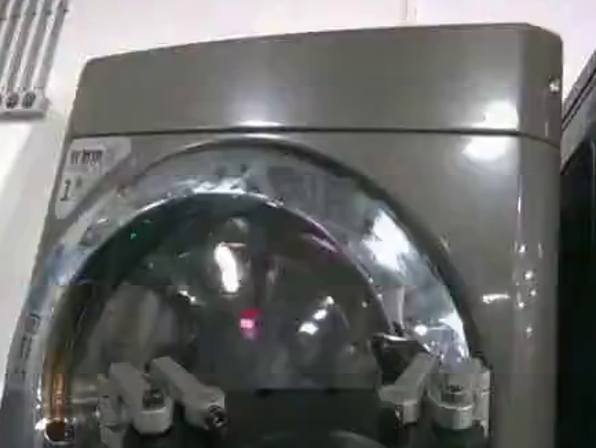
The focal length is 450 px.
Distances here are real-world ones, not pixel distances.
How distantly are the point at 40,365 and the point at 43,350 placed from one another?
0.02m

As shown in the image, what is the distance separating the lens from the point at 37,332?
537 millimetres

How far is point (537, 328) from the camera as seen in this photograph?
17.21 inches

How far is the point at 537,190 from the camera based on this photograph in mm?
465

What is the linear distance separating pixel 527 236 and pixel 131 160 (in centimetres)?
49.0

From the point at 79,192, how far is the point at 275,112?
306mm

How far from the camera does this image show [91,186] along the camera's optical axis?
616 millimetres

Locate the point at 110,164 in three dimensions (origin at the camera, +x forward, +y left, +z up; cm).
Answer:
(61.5, 26.4, 8.3)

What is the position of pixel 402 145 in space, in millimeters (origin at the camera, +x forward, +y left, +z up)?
(507, -114, 86)

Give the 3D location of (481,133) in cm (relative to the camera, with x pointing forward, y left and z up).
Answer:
(48.9, -19.2, 9.5)

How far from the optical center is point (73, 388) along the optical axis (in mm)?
557

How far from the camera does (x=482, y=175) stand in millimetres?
478

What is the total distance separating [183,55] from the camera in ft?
2.05

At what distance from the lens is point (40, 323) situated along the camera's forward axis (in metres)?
0.54

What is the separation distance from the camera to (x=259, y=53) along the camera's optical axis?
23.15 inches
